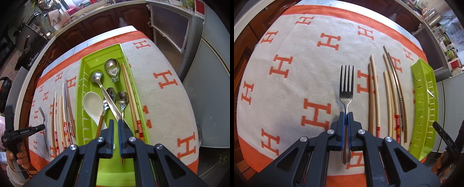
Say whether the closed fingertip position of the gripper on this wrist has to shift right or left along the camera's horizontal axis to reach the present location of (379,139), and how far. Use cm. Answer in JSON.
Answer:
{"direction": "right", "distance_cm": 3.1}

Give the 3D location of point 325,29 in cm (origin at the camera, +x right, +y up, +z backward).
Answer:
(-5.1, 14.6, -17.1)

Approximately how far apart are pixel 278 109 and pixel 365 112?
0.153 m

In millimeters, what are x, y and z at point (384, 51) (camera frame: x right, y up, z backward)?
(100, 103, -201)

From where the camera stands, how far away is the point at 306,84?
13.7cm

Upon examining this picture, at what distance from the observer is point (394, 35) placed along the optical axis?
9.47 inches

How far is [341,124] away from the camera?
0.091 m

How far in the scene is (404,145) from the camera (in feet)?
0.523

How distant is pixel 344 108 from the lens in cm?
13.2

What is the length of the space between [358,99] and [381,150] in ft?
0.327

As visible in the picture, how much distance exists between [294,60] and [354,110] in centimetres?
14.5

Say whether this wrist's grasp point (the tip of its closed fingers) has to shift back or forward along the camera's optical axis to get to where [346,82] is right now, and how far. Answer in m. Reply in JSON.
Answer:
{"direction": "forward", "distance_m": 0.024}

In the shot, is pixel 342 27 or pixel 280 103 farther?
pixel 342 27

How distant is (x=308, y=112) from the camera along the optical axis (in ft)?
0.422

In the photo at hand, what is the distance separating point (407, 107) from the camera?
0.183 meters

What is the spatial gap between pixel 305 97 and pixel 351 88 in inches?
3.04

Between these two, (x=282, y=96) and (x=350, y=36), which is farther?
(x=350, y=36)

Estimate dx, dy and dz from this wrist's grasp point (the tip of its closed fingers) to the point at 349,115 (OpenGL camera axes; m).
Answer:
(0.003, 0.002, 0.018)

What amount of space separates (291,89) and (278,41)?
0.436ft

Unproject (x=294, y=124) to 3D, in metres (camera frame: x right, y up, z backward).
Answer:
(-0.084, -0.054, -0.118)

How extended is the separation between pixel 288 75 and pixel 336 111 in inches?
4.18

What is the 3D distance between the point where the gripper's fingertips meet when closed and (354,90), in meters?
0.045

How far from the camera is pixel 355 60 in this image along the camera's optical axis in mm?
170

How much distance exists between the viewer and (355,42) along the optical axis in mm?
183
